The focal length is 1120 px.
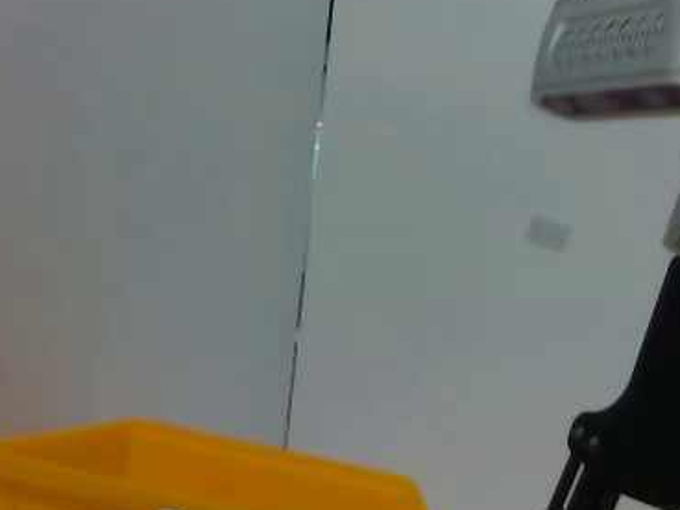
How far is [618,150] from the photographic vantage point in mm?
848

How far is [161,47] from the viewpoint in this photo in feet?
2.39

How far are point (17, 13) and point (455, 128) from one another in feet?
1.30

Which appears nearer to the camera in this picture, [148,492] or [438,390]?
[148,492]

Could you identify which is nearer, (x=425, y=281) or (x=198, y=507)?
(x=198, y=507)

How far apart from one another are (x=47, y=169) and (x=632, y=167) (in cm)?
43.5

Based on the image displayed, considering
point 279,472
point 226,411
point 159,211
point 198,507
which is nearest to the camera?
point 198,507

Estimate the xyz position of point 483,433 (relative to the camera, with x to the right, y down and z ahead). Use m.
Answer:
(0.109, 0.137, 0.883)

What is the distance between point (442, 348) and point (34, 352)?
36.0cm

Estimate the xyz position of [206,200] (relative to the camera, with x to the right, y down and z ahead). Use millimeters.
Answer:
(-95, -39, 795)

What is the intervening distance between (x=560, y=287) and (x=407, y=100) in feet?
0.63

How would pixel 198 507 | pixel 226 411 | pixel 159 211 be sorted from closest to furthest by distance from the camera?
pixel 198 507 → pixel 159 211 → pixel 226 411

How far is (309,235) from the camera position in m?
0.94

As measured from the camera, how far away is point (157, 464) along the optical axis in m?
0.64

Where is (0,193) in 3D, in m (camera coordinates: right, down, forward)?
(-0.186, -0.034, 0.608)

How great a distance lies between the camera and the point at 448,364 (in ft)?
2.93

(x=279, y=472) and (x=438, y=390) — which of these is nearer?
(x=279, y=472)

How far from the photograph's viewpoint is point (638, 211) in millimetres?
842

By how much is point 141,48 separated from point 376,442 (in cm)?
38.3

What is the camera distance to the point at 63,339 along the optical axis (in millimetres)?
668

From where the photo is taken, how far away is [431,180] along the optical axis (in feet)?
2.96

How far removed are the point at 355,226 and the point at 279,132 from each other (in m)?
0.10

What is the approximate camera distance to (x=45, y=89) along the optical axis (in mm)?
632
